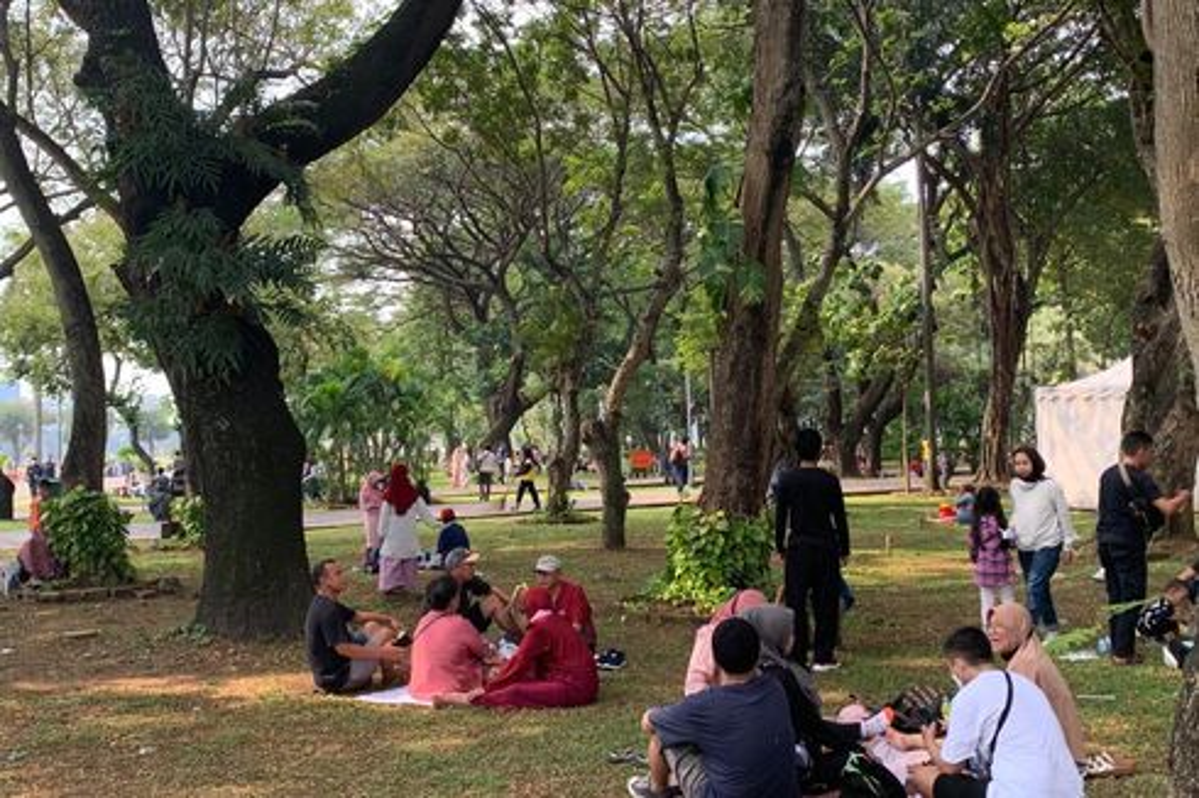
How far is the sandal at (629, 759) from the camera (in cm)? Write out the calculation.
Endpoints: (606, 757), (645, 757)
Real size ≈ 19.9 cm
Size in the image = 645 - 606 = 39 px
Focal length ≈ 1260 px
Depth = focal length * real size / size in the image = 1260 * 19.9 / 39 = 642.9 cm
